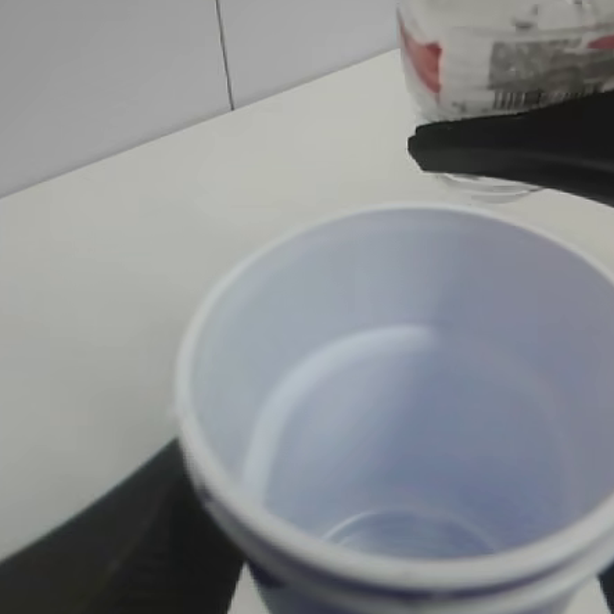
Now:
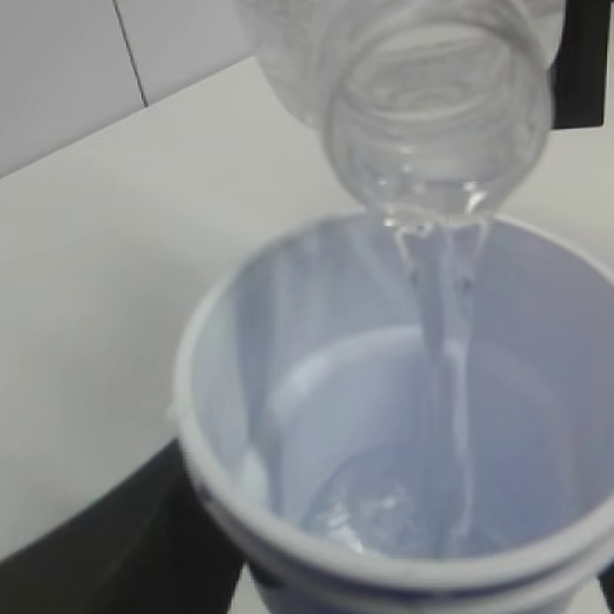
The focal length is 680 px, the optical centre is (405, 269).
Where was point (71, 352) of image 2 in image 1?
[144, 339]
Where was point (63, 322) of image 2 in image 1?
[139, 309]
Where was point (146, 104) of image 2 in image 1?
[232, 108]
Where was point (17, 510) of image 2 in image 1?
[82, 486]
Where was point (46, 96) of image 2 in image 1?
[143, 91]
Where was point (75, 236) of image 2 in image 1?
[157, 227]
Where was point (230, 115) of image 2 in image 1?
[311, 127]
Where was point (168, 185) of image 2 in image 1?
[247, 188]
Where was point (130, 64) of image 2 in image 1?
[224, 68]
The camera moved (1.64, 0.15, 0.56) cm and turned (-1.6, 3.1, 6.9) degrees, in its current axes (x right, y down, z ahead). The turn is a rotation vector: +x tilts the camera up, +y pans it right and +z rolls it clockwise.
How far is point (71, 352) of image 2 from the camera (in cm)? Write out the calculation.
Same point in image 1: (144, 339)
Lens distortion: small
With the camera's turn undone = (144, 339) rotated by (1.6, -3.1, -6.9) degrees = (111, 355)
Disparity in x = 111 - 71 = 40 px
Pixels from centre = 111 - 405 = -294 px
Depth = (focal length * move right - pixels from centre * move ahead) / disparity = (680 * 1.64 - (-294) * 0.56) / 40 = (1115.2 - (-164.64)) / 40 = 1279.84 / 40 = 32.0 cm
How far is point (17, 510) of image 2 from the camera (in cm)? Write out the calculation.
Same point in image 1: (82, 486)
Lens distortion: small
With the camera's turn undone = (82, 486) rotated by (1.6, -3.1, -6.9) degrees = (67, 511)
Disparity in x = 67 - 17 = 50 px
Pixels from centre = 67 - 405 = -338 px
Depth = (focal length * move right - pixels from centre * move ahead) / disparity = (680 * 1.64 - (-338) * 0.56) / 50 = (1115.2 - (-189.28)) / 50 = 1304.48 / 50 = 26.1 cm
